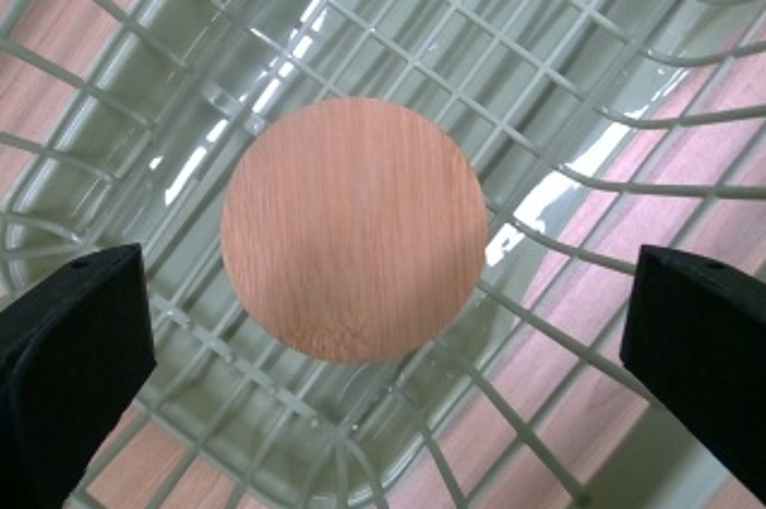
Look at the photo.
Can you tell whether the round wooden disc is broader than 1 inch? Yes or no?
yes
